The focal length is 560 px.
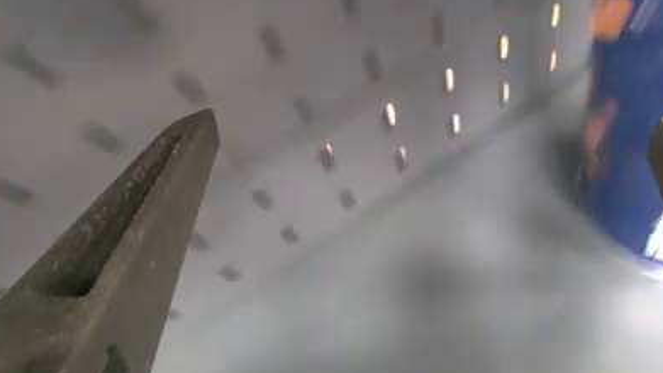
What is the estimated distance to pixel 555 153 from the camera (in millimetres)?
213

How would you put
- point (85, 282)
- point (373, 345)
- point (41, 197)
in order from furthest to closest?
point (373, 345)
point (41, 197)
point (85, 282)

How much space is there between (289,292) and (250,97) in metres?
0.08

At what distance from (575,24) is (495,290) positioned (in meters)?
0.11

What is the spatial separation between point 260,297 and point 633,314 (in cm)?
12.8

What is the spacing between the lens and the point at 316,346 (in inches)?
7.51

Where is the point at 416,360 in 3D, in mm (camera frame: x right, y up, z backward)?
(28, -56, -179)

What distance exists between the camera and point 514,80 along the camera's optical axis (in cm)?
21.1

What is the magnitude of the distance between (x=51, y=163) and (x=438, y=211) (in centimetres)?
12.9

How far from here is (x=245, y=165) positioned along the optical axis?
0.17 meters

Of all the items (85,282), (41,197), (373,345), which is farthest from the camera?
(373,345)

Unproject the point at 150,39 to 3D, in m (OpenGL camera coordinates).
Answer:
(-0.043, 0.035, -0.137)

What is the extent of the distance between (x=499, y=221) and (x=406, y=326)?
0.172 ft

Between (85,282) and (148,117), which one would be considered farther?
(148,117)

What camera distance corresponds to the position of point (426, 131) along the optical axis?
0.674 ft

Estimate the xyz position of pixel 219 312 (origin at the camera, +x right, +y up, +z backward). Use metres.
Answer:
(-0.040, -0.046, -0.209)

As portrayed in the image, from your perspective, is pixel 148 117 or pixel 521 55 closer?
pixel 148 117

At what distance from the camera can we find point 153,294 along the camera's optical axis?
0.10 metres

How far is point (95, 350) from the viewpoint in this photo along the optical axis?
80 mm

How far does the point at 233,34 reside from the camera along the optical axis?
0.479 feet

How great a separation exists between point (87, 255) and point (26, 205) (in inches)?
2.82

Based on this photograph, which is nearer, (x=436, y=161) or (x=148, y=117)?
(x=148, y=117)

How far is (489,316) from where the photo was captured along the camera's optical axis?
18.2 centimetres
